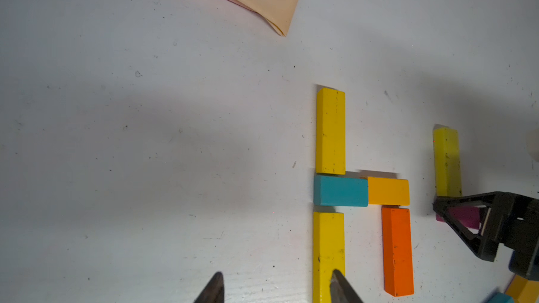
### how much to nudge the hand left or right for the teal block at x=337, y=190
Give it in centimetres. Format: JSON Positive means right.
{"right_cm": 6.6}

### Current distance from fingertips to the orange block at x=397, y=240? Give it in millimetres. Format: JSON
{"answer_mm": 196}

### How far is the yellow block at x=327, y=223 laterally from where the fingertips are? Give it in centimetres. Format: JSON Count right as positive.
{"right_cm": 5.4}

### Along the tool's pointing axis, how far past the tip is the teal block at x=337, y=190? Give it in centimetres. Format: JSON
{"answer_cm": 11.6}

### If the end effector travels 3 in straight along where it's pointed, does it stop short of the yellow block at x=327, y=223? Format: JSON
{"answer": true}

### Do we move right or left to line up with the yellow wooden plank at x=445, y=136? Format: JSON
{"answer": "right"}

